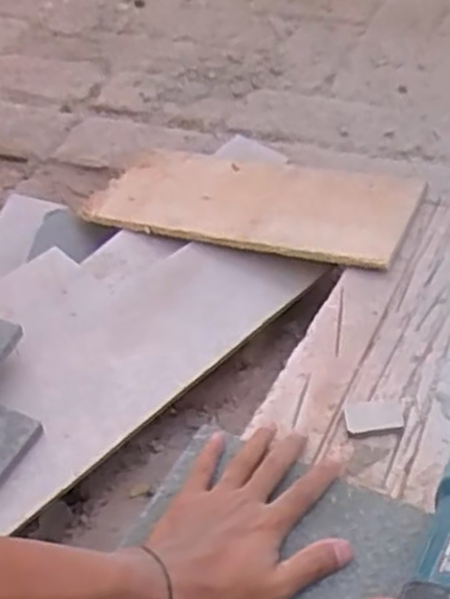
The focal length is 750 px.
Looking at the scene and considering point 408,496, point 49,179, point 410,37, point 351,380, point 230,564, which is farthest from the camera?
point 410,37

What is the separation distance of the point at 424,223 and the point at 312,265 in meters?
0.124

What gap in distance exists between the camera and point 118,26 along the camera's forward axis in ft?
4.235

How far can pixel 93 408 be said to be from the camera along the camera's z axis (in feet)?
2.177

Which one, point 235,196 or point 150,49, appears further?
point 150,49

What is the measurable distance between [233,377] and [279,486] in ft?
0.768

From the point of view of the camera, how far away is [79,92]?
1.143 meters

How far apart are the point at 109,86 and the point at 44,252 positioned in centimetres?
43.3

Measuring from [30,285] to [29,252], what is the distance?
56mm

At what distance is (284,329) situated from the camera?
79.3 centimetres

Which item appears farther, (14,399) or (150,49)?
(150,49)

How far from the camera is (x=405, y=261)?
73.3cm

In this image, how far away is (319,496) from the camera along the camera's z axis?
0.534 m

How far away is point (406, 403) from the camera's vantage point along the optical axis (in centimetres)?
60.5

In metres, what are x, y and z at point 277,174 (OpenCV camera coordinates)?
(0.060, -0.141, 0.869)

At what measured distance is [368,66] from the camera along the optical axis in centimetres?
111.5

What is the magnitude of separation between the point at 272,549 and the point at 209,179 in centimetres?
48.9

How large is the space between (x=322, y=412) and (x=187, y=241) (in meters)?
0.281

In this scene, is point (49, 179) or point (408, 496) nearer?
point (408, 496)

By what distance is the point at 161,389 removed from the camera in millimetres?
680

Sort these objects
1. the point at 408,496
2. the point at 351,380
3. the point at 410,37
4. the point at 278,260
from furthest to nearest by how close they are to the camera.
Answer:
the point at 410,37
the point at 278,260
the point at 351,380
the point at 408,496

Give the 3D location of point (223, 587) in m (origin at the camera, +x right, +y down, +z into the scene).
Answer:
(-0.001, 0.180, 0.456)

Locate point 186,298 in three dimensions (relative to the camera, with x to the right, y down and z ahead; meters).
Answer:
(-0.038, 0.000, 0.756)
